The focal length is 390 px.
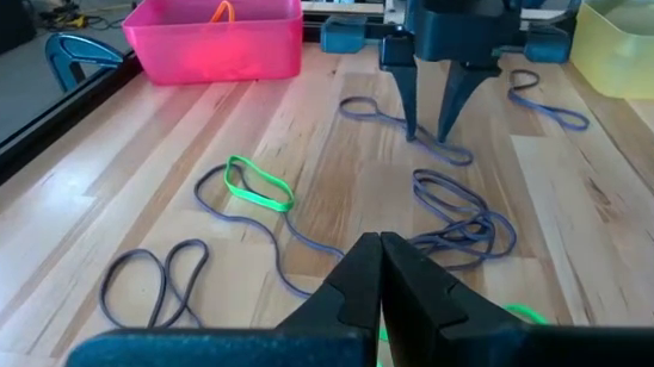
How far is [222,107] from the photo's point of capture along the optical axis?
1.301 ft

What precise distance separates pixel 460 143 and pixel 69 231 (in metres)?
0.31

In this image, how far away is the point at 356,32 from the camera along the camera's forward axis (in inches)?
11.13

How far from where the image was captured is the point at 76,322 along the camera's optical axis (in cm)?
21.8

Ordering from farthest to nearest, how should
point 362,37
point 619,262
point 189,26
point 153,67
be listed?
point 153,67 → point 189,26 → point 362,37 → point 619,262

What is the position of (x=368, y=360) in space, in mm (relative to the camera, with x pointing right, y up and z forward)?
(4, -16, 35)

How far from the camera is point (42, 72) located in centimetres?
256.0

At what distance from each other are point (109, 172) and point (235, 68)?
0.18 metres

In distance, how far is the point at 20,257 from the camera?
10.05 inches

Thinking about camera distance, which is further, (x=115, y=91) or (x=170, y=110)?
(x=115, y=91)

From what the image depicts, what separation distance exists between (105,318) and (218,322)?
0.06 meters

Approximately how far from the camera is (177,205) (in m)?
0.29

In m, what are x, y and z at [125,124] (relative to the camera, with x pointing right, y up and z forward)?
(-0.191, 0.056, 0.377)

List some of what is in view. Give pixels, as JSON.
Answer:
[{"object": "green band", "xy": [255, 184]}]

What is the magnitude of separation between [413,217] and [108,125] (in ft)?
0.98

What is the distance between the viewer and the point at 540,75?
0.43m

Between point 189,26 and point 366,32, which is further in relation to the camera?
point 189,26

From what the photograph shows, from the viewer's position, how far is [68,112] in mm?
372
